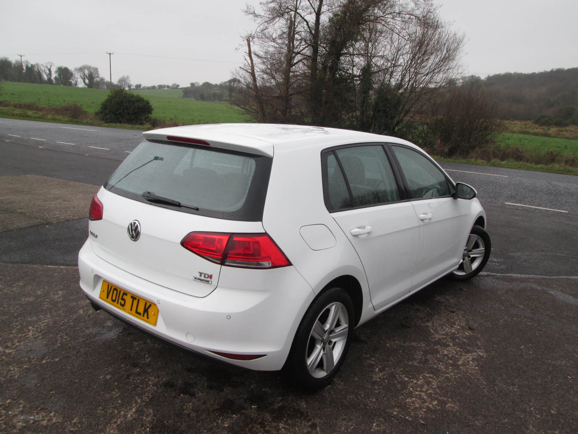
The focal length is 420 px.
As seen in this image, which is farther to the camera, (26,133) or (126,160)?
(26,133)

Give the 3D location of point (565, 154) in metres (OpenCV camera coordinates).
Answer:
(13.41, -3.03, 20.53)

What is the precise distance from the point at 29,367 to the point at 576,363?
3839mm

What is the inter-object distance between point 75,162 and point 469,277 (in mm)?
10661

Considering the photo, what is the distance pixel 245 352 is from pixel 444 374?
1.53m

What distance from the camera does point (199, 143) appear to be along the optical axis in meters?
2.58

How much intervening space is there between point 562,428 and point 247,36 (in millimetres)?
22176

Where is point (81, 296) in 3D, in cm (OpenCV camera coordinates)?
(-183, 70, 374)

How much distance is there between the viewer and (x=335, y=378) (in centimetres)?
281

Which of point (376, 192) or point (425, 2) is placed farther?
point (425, 2)

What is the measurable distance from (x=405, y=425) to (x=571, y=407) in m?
1.12

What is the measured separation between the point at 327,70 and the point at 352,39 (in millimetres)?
1889

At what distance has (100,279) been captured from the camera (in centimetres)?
267

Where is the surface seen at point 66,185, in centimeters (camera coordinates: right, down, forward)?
(-439, -62, 836)

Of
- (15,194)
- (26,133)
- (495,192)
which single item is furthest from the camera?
(26,133)

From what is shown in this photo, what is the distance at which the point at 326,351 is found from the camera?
265 centimetres

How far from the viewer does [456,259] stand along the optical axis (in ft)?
13.7

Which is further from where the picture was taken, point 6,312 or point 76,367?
point 6,312

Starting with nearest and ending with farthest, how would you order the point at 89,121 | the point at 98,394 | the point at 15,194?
the point at 98,394, the point at 15,194, the point at 89,121

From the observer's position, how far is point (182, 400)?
250 centimetres

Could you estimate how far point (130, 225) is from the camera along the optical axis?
250 centimetres

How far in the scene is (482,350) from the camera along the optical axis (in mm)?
3273

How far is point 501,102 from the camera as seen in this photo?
72.8 ft
